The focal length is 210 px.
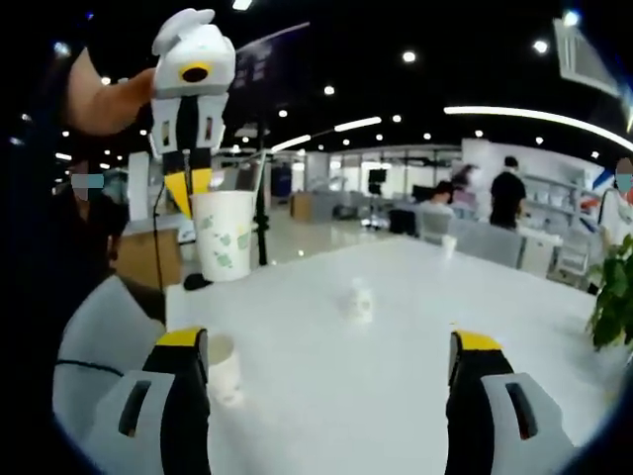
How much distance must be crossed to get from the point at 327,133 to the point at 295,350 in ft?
19.280

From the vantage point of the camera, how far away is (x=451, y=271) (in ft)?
2.265

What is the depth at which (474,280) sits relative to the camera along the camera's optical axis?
606 millimetres

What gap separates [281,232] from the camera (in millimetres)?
4637

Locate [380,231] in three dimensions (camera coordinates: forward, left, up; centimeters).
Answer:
(494.0, -129.3, 24.5)

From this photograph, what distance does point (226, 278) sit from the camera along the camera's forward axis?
190 mm

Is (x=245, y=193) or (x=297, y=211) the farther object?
(x=297, y=211)

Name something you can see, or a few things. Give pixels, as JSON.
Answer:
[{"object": "green plant", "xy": [613, 296]}]

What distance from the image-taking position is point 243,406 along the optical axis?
0.683 ft

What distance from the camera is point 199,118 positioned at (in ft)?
0.505

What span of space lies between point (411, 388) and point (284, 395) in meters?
0.193

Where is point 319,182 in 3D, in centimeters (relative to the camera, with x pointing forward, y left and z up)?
(554.8, 17.8, 159.3)

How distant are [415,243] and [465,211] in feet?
6.423

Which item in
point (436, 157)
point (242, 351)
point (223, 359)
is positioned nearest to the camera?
point (223, 359)

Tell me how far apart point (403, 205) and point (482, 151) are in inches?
95.18

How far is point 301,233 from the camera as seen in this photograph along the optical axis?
4.623m

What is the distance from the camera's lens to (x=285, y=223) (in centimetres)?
546.4

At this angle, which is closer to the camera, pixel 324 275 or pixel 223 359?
pixel 223 359
